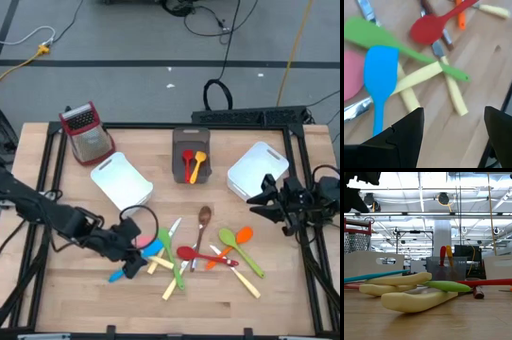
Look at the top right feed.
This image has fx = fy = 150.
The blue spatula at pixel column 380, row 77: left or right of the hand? left
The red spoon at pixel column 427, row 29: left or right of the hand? left
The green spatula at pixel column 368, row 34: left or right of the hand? left
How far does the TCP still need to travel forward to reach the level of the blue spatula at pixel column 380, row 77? approximately 7.5 centimeters
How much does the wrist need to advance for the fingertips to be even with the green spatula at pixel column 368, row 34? approximately 10.7 centimeters
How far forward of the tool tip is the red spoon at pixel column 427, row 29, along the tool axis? approximately 16.1 centimeters
